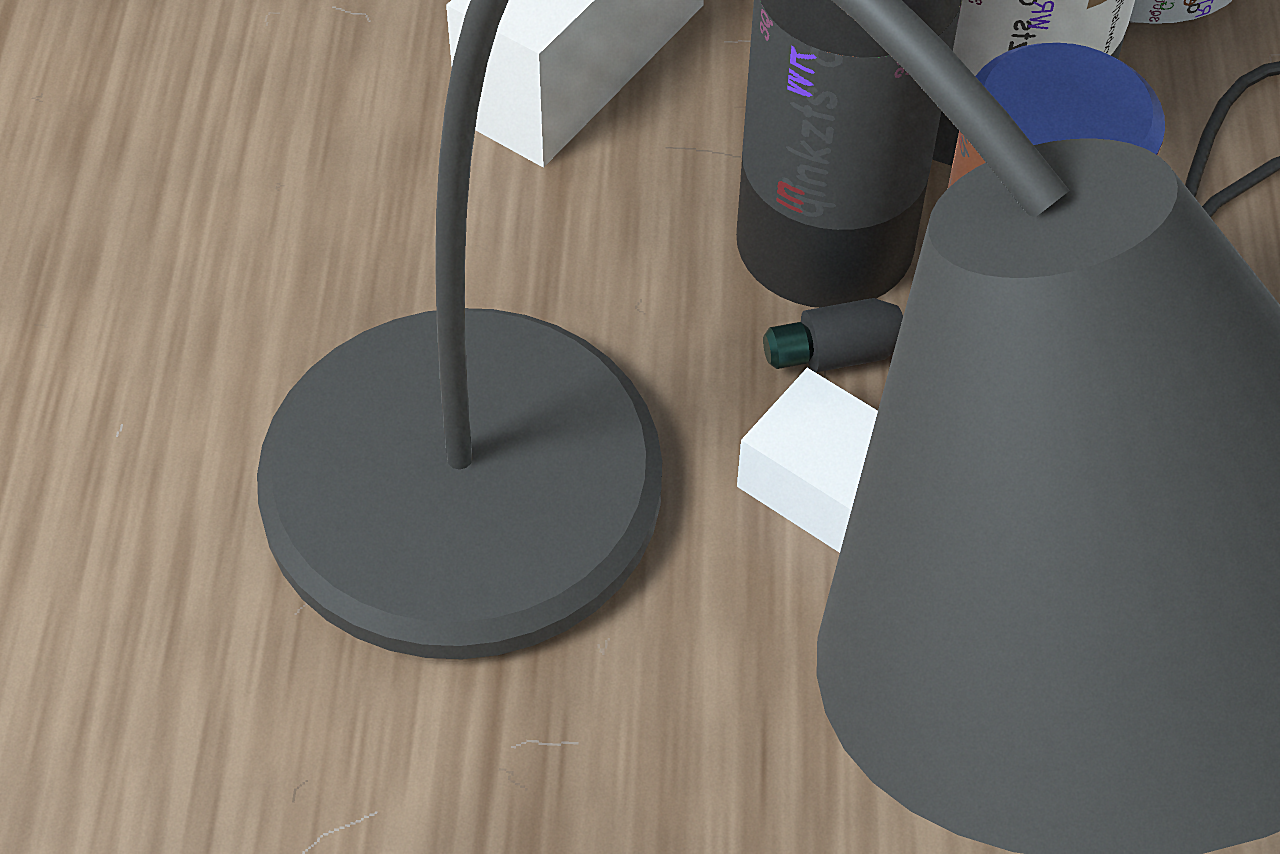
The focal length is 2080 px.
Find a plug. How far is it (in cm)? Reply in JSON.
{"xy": [836, 336], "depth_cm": 65.1}
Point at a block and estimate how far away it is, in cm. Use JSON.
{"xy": [809, 456], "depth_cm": 61.6}
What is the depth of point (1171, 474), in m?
0.325
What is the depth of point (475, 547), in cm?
60.6
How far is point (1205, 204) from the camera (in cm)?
70.2
